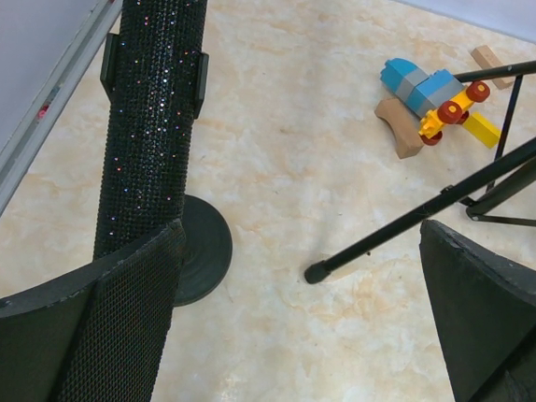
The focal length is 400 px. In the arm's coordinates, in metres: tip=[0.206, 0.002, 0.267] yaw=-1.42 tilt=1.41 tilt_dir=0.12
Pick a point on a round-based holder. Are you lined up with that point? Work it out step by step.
Round-based holder: pixel (209, 238)
Going straight down, the gripper lands at: (243, 341)
Offset right in the picture ~ -0.041 m
Offset up in the picture ~ 0.091 m
Picture right, in the arm's axes = (cos(yaw), sin(yaw)) = (cos(-1.42), sin(-1.42)) = (0.150, -0.989)
Picture up, in the arm's axes = (-sin(yaw), cos(yaw)) = (0.989, 0.150)
Move = offset right * picture right + offset up * picture up = -0.041 * (0.150, -0.989) + 0.091 * (0.989, 0.150) = (0.084, 0.054) m
Target = tip + move = (0.206, 0.002) + (0.084, 0.054) = (0.290, 0.056) m
Length of the move = sqrt(0.084**2 + 0.054**2) = 0.100 m
Lined up (within 0.02 m)? 0.100 >= 0.02, so no
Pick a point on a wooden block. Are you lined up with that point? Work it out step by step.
Wooden block: pixel (393, 112)
Going straight down, the gripper lands at: (243, 341)
Offset right in the picture ~ 0.163 m
Offset up in the picture ~ 0.270 m
Picture right, in the arm's axes = (cos(yaw), sin(yaw)) = (cos(-1.42), sin(-1.42)) = (0.150, -0.989)
Picture up, in the arm's axes = (-sin(yaw), cos(yaw)) = (0.989, 0.150)
Move = offset right * picture right + offset up * picture up = 0.163 * (0.150, -0.989) + 0.270 * (0.989, 0.150) = (0.291, -0.121) m
Target = tip + move = (0.206, 0.002) + (0.291, -0.121) = (0.497, -0.119) m
Length of the move = sqrt(0.291**2 + (-0.121)**2) = 0.315 m
Lined up (within 0.02 m)? 0.315 >= 0.02, so no
